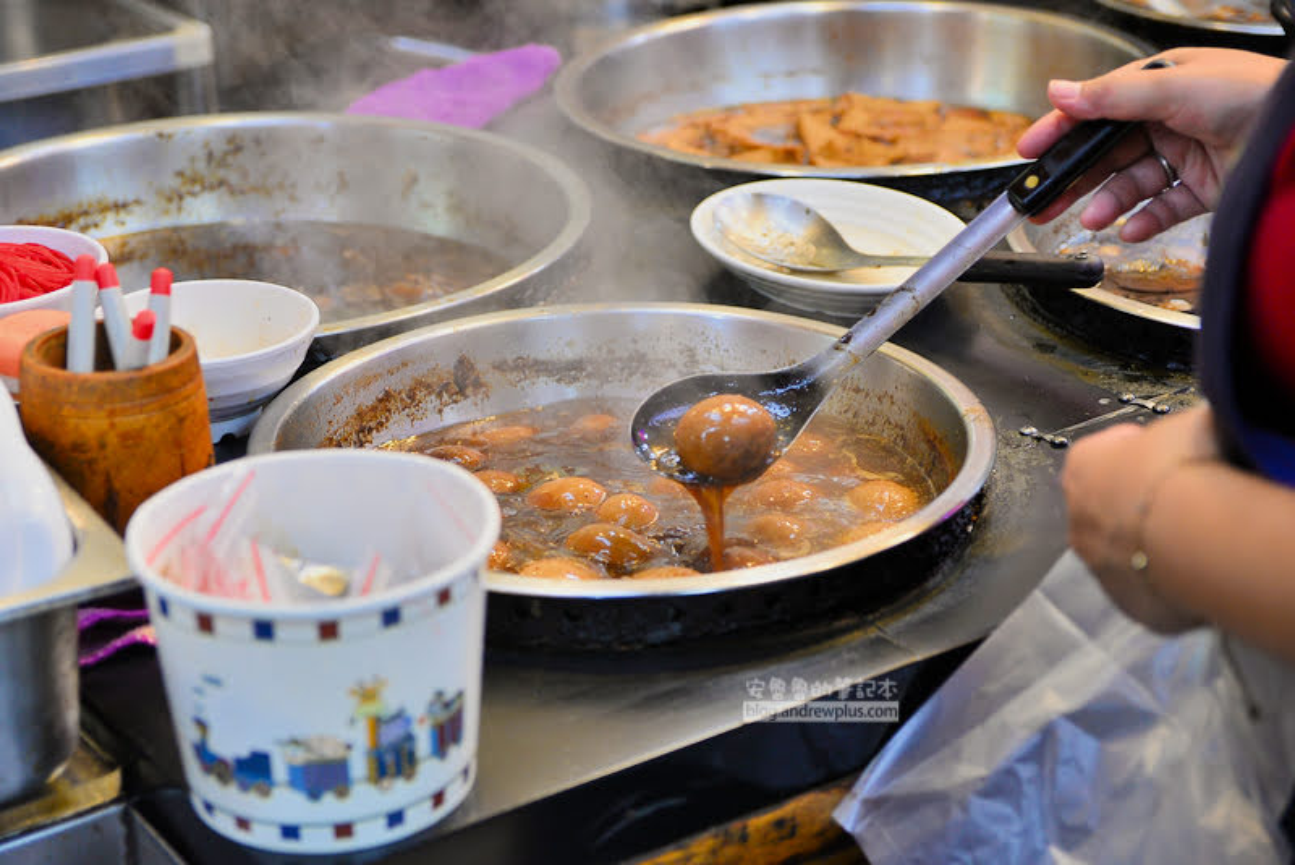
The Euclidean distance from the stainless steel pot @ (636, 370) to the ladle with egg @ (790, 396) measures 131 mm.
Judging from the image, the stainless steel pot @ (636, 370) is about 361 mm long.
